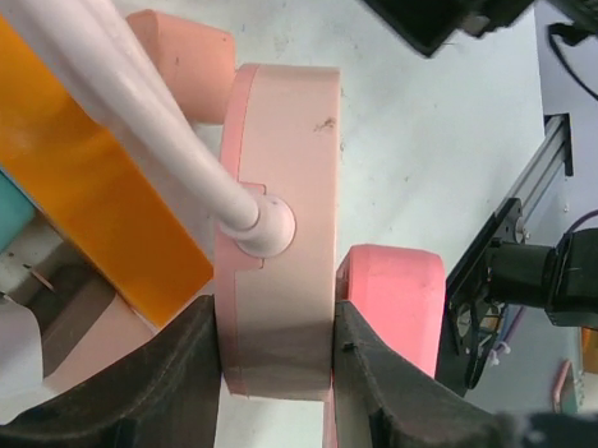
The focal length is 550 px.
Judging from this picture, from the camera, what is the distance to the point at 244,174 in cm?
12.3

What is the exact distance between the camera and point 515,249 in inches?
21.35

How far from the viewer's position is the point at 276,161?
12.5cm

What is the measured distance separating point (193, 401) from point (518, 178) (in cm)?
60.4

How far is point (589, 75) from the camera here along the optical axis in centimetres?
70.9

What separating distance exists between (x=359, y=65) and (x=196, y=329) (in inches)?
11.54

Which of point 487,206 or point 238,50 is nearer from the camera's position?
point 238,50

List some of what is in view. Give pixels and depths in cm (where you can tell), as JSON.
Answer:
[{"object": "orange block", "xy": [0, 98], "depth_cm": 15.6}, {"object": "pale cord", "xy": [122, 67]}]

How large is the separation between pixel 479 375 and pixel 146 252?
18.11 inches

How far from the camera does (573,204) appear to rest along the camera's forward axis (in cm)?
81.3

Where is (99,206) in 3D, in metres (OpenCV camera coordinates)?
(-0.067, -0.006, 0.186)

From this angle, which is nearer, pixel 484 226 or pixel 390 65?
pixel 390 65

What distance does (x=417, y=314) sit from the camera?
177 mm

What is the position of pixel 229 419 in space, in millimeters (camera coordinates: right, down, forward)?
(-38, 108, 300)

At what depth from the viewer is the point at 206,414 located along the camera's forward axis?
0.12 metres

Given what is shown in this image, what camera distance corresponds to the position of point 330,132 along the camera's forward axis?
0.13m

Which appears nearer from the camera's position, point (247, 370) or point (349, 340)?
point (349, 340)

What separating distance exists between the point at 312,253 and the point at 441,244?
386 millimetres
